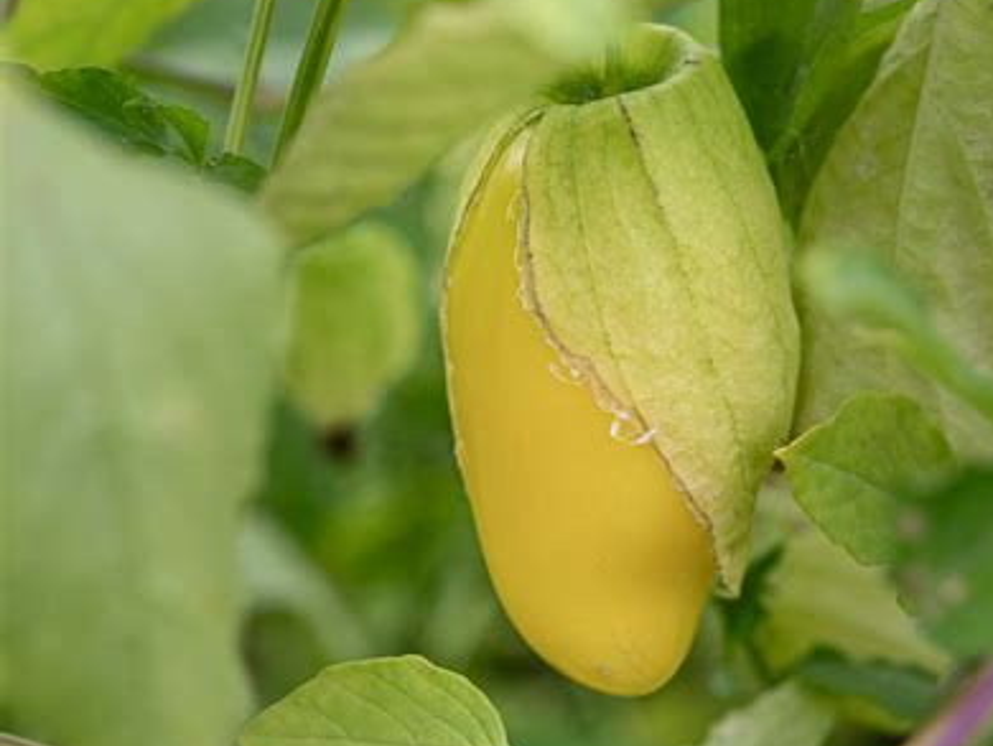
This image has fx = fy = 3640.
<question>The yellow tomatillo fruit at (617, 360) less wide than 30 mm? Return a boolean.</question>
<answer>False</answer>
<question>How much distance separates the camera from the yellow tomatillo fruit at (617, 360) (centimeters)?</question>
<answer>Approx. 43.0 cm</answer>
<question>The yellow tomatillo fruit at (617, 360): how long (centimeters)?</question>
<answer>Approx. 8.0 cm</answer>
